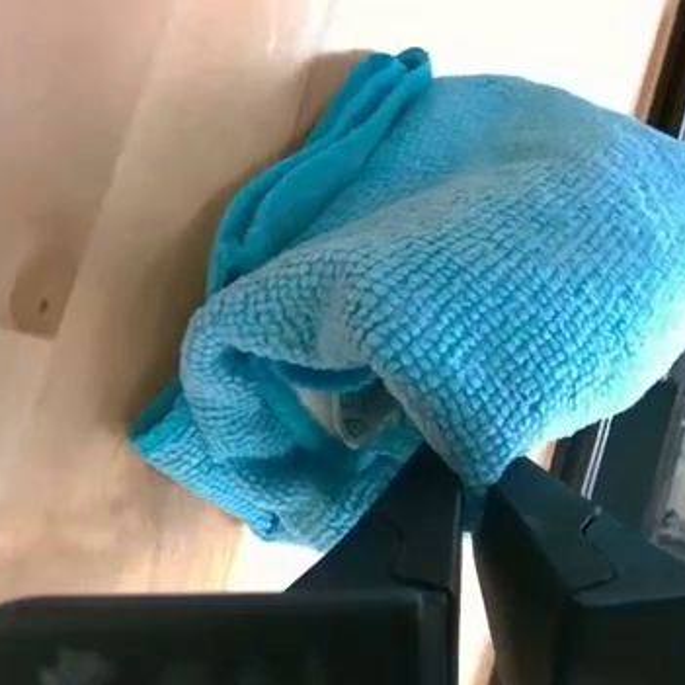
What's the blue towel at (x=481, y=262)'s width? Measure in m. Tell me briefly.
0.105 m wide.
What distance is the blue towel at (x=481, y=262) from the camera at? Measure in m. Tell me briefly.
0.091 m or so.
